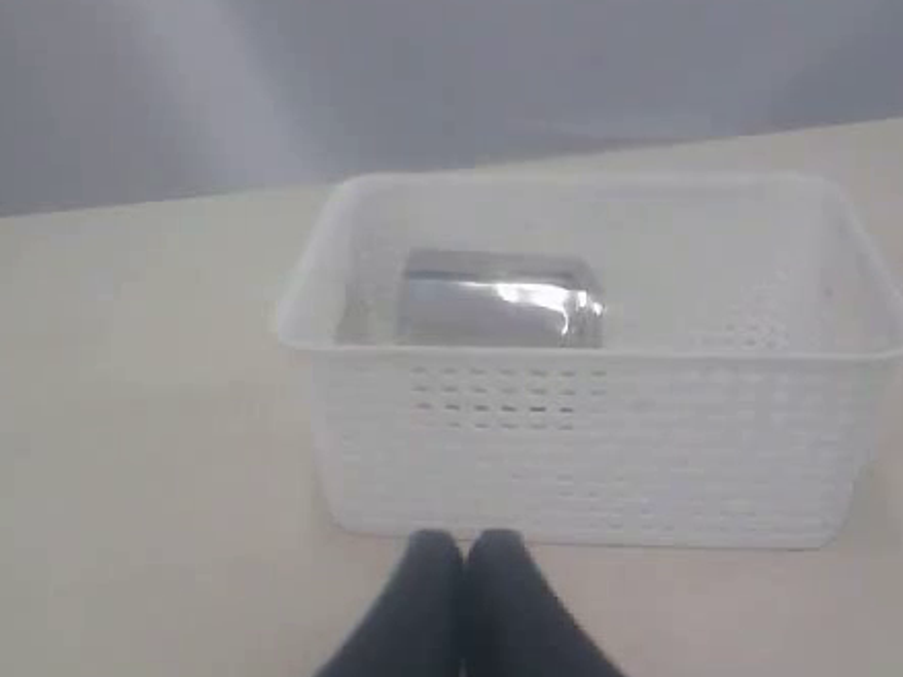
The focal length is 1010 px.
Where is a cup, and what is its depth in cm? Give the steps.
Pixel: (500, 303)
Opposite edges: (397, 297), (600, 302)
Size in the image = √((600 − 397)² + (302 − 297)²) = 203 px
Physical size ≈ 9.1 cm
Depth = focal length × physical size ÷ size in the image = 1010 × 9.1 ÷ 203 = 45.3 cm
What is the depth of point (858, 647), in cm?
34.0
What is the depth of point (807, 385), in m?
0.327
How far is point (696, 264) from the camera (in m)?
0.469
